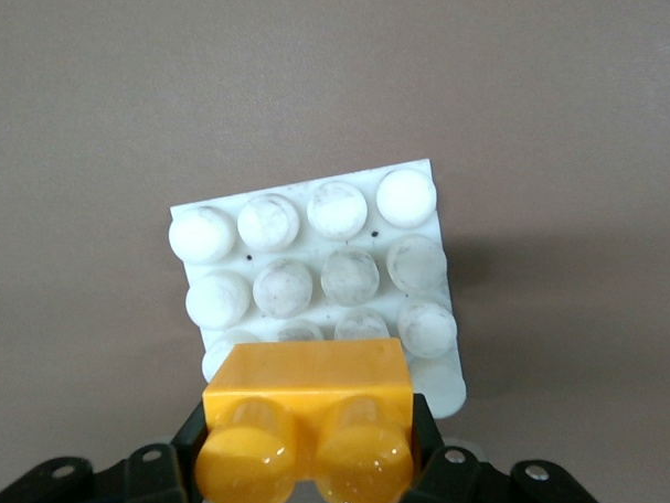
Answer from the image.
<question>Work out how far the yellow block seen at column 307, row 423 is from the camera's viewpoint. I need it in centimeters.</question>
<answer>12.1cm.</answer>
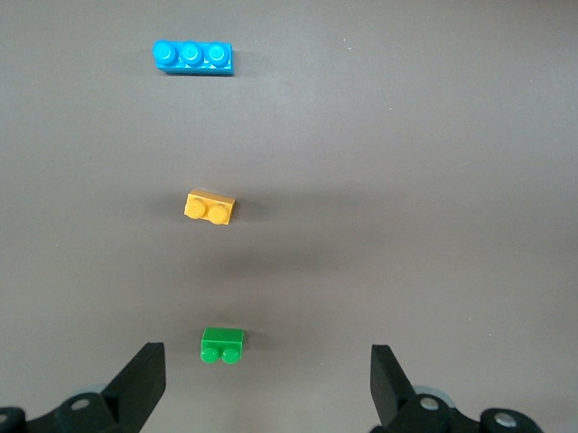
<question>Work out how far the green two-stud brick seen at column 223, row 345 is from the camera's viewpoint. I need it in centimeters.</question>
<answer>53.6cm.</answer>
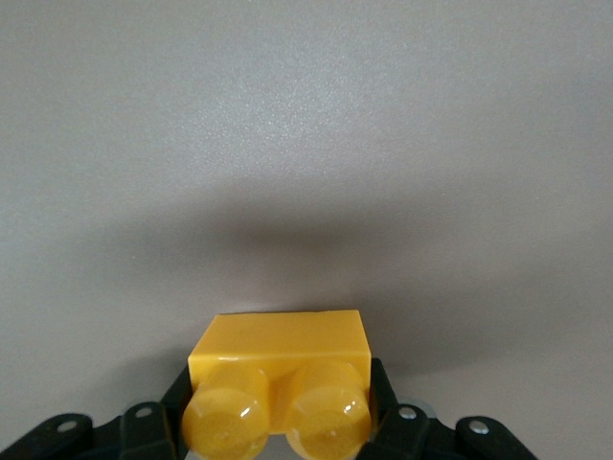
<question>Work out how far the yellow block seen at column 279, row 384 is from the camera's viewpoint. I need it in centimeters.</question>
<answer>12.3cm.</answer>
